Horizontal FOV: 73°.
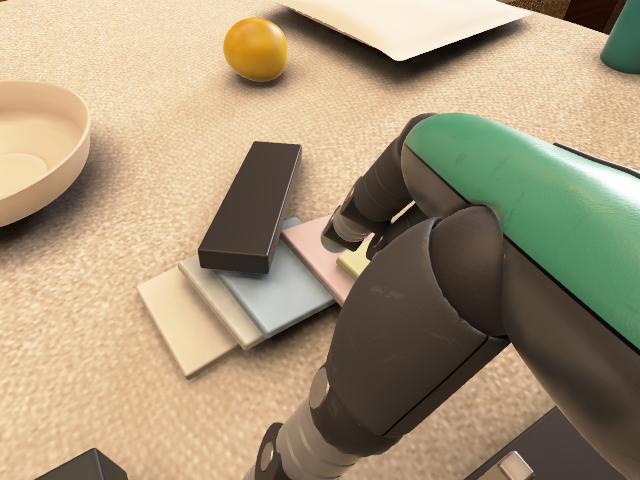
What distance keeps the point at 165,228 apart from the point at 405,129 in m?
0.28

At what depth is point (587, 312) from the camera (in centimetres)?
6.9

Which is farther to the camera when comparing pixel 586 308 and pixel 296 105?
pixel 296 105

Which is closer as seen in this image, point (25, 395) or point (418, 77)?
point (25, 395)

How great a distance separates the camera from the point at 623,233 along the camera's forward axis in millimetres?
71

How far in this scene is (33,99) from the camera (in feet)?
1.46

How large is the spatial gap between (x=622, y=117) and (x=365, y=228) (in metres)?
0.47

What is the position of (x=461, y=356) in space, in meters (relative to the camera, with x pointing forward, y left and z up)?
(0.097, -0.032, -0.026)

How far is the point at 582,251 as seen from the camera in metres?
0.07

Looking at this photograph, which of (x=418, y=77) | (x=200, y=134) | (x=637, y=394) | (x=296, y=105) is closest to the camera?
(x=637, y=394)

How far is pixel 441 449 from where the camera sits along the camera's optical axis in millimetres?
264

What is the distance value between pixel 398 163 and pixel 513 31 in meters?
0.64

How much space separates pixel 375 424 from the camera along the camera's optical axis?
0.11 meters

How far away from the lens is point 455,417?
0.906 feet

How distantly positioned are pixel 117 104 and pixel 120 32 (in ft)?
0.67

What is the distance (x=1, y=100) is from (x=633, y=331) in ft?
1.82

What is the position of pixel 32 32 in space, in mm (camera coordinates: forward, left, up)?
(638, 425, 307)

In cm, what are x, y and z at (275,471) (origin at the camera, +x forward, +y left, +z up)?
(14.0, 1.4, -7.5)

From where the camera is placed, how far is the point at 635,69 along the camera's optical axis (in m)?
0.57

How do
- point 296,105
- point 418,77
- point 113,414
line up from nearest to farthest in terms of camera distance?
point 113,414
point 296,105
point 418,77

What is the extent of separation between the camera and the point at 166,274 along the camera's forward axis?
338 mm

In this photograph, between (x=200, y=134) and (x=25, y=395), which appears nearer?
(x=25, y=395)
